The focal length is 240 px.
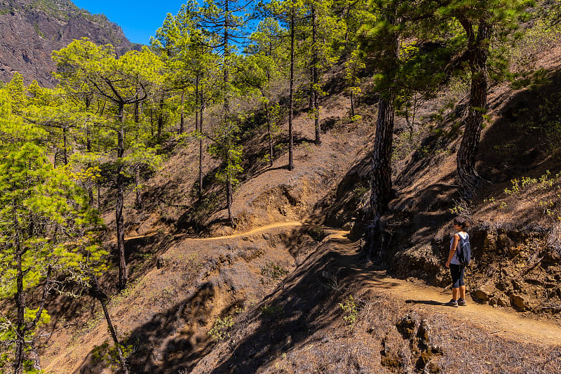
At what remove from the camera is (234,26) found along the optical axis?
659 inches

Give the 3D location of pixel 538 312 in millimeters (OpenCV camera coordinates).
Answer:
(4683, 2281, 4418)

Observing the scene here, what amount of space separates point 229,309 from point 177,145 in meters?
21.2

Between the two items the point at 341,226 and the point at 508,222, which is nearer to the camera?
the point at 508,222

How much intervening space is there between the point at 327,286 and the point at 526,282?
5.30 meters

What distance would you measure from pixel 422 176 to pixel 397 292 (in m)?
6.41

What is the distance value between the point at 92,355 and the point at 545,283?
16.9 m

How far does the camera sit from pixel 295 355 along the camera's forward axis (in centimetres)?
679

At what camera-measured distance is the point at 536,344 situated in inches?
143

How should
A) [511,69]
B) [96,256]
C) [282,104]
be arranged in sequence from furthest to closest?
[282,104]
[511,69]
[96,256]

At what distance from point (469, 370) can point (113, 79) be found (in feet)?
57.4

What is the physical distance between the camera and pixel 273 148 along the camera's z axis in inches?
878

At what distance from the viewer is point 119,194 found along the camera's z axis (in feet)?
46.6

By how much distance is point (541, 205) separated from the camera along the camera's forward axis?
534 cm

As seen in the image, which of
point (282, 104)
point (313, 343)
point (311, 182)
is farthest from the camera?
point (282, 104)

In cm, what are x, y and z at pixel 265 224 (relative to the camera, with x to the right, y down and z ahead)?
(-103, 254, 1659)

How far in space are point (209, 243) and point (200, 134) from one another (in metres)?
6.77

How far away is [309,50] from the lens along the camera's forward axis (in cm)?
1952

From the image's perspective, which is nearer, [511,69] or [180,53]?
[511,69]

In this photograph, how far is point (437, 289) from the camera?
6273 mm

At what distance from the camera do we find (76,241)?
9570mm

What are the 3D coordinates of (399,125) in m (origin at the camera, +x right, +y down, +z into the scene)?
(9.22, -4.73, 18.86)

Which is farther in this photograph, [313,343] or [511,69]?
[511,69]
